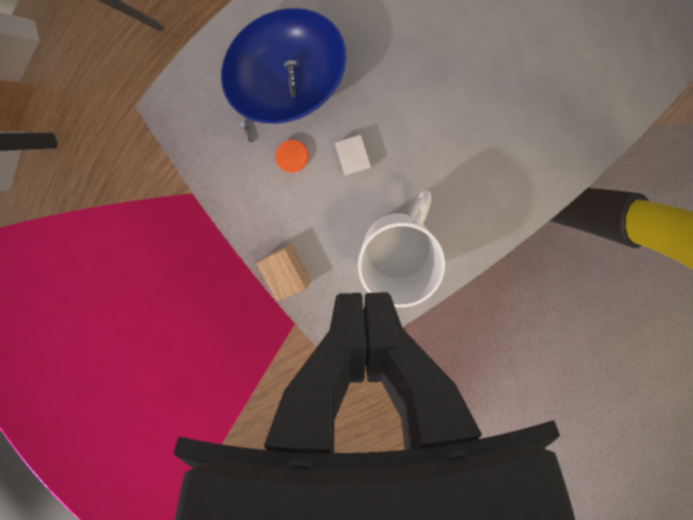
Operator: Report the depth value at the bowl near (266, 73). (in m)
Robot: About 0.343m
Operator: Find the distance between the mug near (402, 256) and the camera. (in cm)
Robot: About 38.7cm
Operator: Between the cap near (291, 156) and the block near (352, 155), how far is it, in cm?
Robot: About 7.9cm
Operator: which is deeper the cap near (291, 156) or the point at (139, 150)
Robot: The point at (139, 150)
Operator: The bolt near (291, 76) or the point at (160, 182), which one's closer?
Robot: The bolt near (291, 76)
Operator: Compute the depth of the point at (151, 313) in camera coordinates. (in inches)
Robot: About 20.8in
